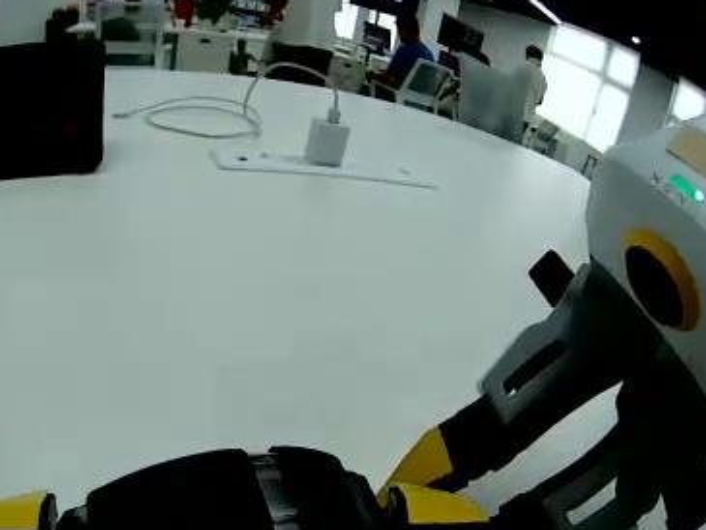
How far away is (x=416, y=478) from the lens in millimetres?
143

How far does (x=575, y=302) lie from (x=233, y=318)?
0.178 m

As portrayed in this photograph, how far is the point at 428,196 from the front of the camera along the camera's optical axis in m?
0.516

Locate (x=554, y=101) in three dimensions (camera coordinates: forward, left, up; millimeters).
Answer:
(5352, -3187, 2415)

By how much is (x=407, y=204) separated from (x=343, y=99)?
595mm

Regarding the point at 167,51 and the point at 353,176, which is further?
the point at 167,51

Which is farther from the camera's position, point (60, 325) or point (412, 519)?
point (60, 325)

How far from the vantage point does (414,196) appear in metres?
0.496

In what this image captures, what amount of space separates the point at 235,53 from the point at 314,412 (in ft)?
11.752

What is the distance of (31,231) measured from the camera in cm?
22.6

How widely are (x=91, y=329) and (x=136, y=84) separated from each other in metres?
0.642

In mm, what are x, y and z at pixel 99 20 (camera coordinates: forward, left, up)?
(2126, 1621, 1806)

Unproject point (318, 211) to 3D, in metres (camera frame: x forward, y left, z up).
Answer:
(0.373, 0.031, 0.048)

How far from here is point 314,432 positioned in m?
0.182

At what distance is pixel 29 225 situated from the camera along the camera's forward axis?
0.230 m

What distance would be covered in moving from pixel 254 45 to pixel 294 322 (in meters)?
3.629

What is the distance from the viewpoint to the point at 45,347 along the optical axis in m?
0.160

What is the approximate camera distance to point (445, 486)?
13.9cm

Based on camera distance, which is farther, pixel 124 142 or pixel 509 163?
pixel 509 163

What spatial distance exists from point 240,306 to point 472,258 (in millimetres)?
254

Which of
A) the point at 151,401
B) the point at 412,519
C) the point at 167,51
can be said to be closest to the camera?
the point at 412,519

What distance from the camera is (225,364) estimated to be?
0.196 m

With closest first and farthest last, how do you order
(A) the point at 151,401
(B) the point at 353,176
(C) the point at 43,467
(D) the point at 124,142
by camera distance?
(C) the point at 43,467, (A) the point at 151,401, (D) the point at 124,142, (B) the point at 353,176
